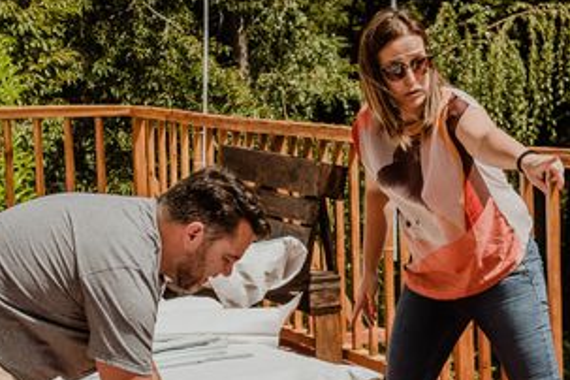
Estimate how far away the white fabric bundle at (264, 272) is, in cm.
503.1
